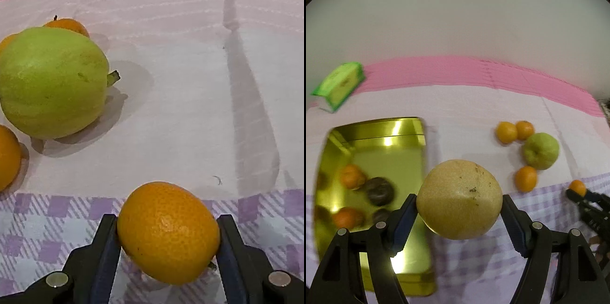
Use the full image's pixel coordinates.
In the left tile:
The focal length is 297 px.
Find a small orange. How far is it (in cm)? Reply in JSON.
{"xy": [168, 233], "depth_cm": 9.4}
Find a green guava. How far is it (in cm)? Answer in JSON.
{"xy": [52, 83], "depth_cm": 13.1}
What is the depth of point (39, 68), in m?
0.128
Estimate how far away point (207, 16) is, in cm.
20.9
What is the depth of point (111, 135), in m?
0.170
